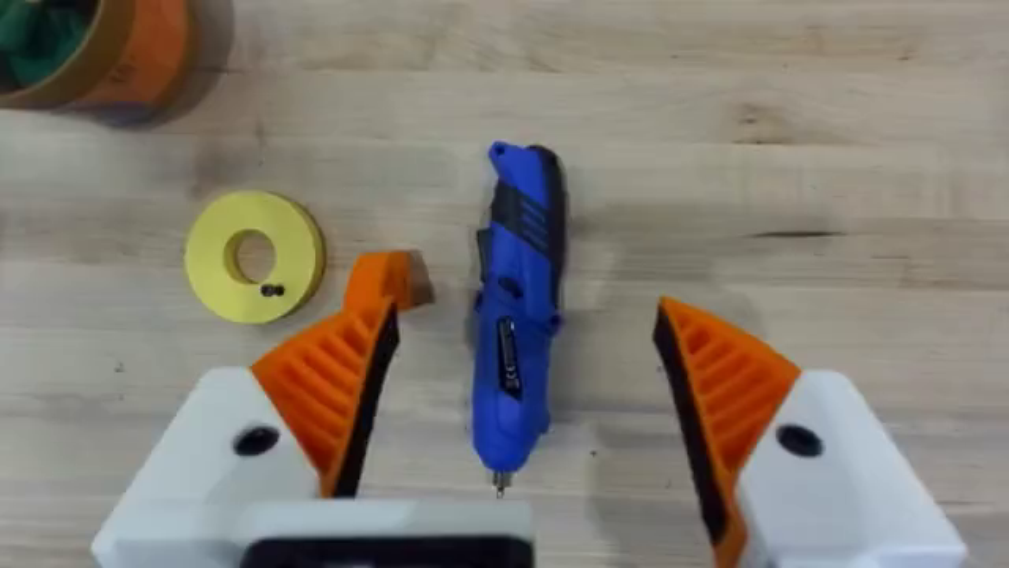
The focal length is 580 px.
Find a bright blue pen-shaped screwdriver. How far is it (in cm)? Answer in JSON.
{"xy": [517, 330], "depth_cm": 34.6}
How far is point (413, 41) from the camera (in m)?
0.386
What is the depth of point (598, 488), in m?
0.389
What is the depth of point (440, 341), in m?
0.391
